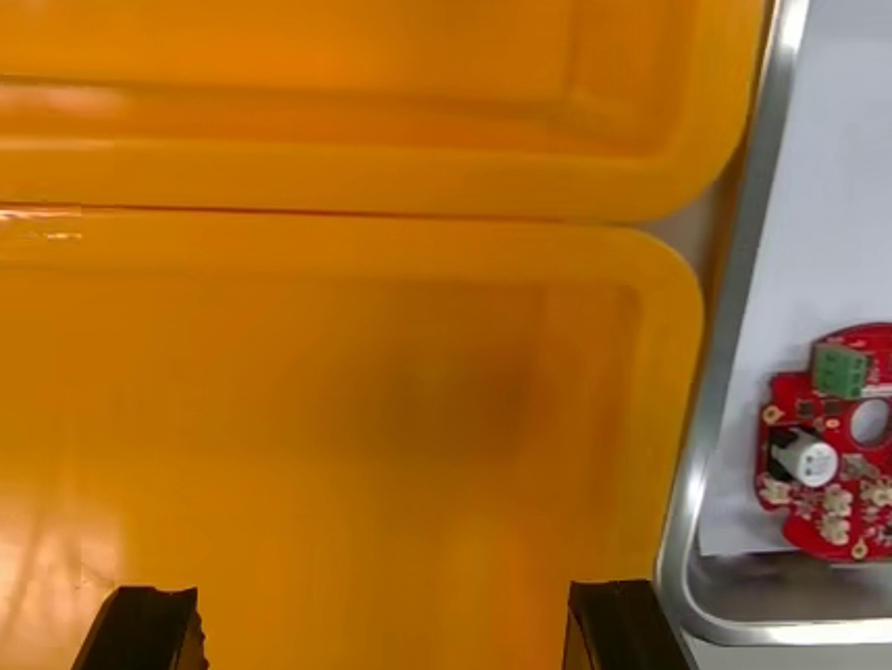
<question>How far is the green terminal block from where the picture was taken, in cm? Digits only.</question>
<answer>28.4</answer>
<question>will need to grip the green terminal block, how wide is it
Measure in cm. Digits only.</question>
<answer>1.9</answer>
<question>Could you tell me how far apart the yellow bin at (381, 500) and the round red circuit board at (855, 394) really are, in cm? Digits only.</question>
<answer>17.1</answer>
